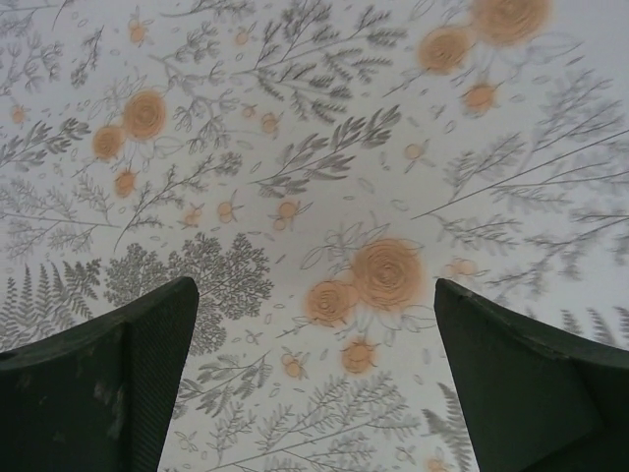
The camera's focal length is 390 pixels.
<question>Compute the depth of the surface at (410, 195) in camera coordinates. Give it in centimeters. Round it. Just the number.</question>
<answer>24</answer>
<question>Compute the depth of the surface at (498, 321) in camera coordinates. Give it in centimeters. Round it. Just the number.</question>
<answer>10</answer>
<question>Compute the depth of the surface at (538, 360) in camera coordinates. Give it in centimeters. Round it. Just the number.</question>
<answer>8</answer>
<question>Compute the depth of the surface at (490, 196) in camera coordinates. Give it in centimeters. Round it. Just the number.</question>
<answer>23</answer>
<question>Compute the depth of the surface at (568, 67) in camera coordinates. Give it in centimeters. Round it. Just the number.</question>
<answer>21</answer>
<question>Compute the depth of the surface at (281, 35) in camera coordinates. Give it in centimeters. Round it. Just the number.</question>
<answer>27</answer>
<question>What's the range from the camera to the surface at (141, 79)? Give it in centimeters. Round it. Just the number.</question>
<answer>30</answer>
